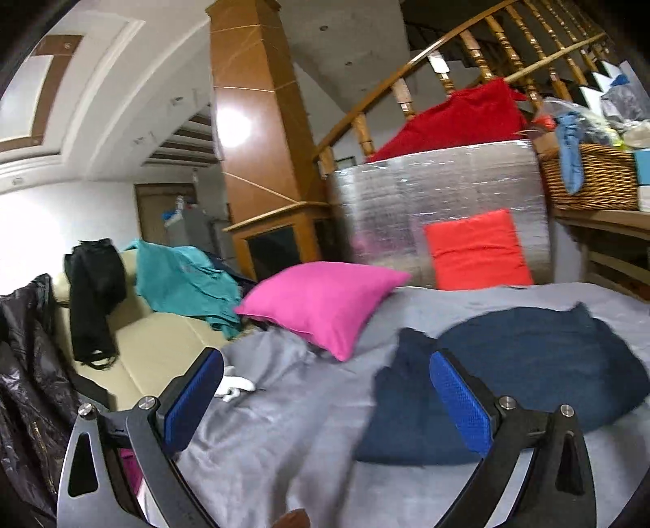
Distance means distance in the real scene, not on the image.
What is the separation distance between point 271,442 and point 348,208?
101.6cm

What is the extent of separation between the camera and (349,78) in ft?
9.185

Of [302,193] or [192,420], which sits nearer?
[192,420]

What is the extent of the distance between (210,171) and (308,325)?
5.201 metres

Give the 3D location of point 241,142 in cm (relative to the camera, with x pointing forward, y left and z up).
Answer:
(103.3, 40.4, 66.0)

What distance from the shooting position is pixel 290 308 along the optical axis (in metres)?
0.637

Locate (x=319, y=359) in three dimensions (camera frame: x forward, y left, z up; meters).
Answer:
(0.648, 0.015, -0.217)

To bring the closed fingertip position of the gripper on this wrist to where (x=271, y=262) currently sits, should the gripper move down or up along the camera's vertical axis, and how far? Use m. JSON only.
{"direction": "up", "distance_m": 0.111}

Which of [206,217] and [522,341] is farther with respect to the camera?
[206,217]

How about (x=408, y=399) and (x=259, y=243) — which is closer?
(x=408, y=399)

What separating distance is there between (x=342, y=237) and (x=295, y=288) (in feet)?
1.941

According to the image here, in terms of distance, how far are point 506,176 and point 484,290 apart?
1.792 ft

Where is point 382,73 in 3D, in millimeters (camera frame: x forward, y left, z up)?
(2739, -869, 3094)

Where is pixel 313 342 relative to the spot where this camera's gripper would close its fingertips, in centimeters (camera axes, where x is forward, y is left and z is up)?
(48.3, 2.8, -12.5)

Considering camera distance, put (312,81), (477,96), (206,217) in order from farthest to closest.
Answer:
1. (206,217)
2. (312,81)
3. (477,96)

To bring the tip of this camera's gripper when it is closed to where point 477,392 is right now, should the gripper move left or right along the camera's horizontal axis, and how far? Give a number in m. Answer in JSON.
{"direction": "right", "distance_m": 0.057}

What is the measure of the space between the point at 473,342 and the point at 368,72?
3.917 m

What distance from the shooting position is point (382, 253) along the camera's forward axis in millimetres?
1156

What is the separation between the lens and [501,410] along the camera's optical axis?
60mm

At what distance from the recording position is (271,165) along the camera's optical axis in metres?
1.014

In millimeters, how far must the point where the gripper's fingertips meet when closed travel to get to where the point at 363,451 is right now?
230

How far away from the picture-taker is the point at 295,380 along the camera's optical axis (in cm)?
55.3

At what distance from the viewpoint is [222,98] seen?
1.001 metres

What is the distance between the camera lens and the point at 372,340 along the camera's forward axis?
25.83 inches

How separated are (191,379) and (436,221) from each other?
1123 mm

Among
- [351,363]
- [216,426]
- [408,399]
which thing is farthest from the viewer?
[351,363]

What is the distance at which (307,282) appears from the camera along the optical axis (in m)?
0.681
